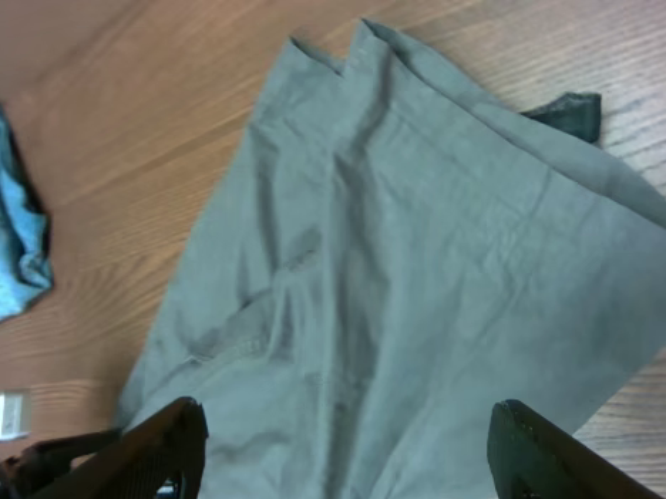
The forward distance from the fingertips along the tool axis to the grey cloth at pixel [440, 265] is twenty-two centimetres.
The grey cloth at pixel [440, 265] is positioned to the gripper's right.
